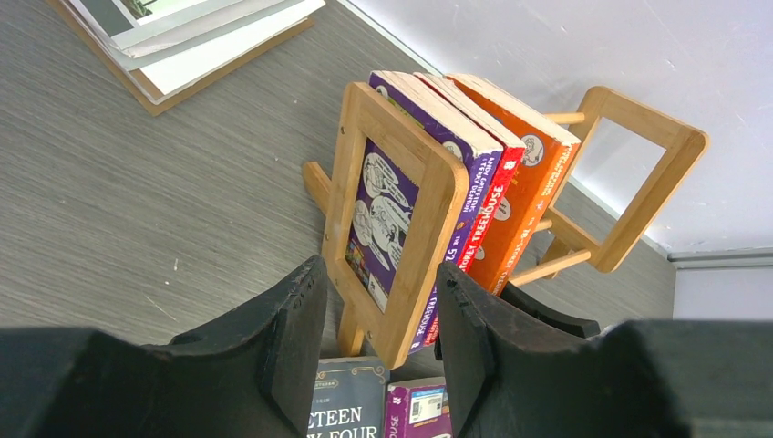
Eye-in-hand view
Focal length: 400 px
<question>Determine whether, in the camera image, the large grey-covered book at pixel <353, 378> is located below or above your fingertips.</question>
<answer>The large grey-covered book at pixel <353, 378> appears below the fingertips in the camera image.</answer>
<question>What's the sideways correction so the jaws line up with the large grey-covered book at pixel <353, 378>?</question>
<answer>Roughly 3.0 cm left.</answer>
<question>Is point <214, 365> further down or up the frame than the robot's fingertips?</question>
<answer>Point <214, 365> is further down in the frame.</answer>
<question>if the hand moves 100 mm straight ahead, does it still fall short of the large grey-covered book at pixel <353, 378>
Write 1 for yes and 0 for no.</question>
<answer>0</answer>
